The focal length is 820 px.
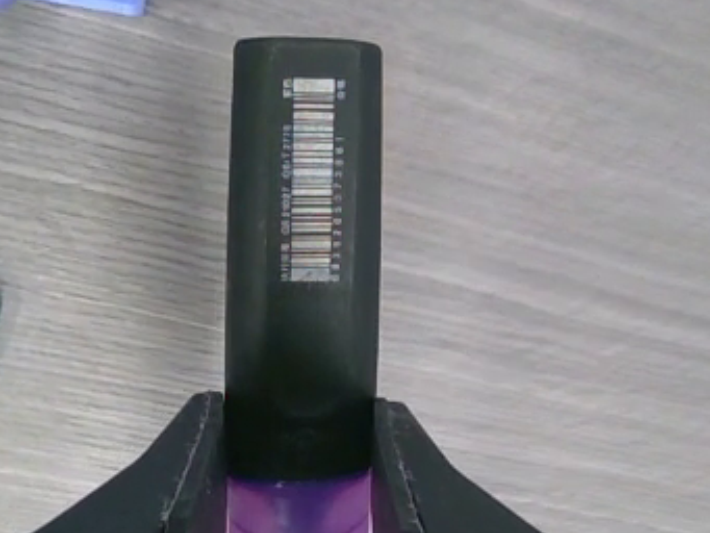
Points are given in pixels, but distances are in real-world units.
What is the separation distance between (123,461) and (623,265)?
172 millimetres

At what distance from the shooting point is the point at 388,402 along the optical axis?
0.449 ft

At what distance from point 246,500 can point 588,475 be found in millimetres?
173

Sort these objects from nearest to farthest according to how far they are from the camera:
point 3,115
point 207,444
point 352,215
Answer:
point 207,444 < point 352,215 < point 3,115

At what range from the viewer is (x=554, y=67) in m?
0.262

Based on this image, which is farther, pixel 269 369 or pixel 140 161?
pixel 140 161

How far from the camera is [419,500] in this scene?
93 millimetres

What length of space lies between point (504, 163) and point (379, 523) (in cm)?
16.3

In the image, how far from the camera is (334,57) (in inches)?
5.16

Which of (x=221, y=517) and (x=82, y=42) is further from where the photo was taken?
(x=82, y=42)

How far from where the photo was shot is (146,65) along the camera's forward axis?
0.757 ft

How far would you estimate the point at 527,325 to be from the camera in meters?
0.266

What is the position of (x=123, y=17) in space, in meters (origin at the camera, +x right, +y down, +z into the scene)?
(-0.064, -0.069, 0.228)

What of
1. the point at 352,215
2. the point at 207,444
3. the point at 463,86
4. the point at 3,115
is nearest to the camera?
the point at 207,444

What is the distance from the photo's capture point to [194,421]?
0.124 m

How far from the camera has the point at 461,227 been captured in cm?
25.8

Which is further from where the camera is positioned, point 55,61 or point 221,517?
point 55,61

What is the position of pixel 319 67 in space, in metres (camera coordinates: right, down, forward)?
(-0.006, -0.031, 0.130)

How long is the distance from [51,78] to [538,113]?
0.146 metres

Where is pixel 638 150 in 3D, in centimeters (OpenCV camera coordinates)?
(9.2, -3.7, 27.2)

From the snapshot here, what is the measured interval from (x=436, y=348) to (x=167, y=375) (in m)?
0.084

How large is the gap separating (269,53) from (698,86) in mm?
194

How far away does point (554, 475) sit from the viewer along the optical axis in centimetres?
27.2
